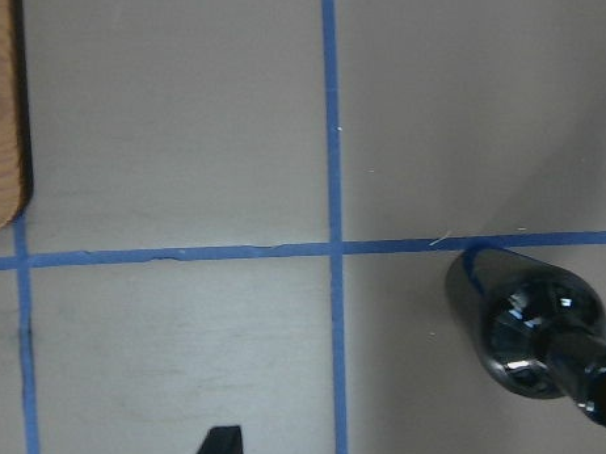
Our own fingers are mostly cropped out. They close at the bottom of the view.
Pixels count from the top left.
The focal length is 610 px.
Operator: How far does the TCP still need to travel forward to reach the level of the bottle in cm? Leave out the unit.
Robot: 14.9
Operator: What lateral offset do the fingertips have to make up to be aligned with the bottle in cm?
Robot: right: 6.8
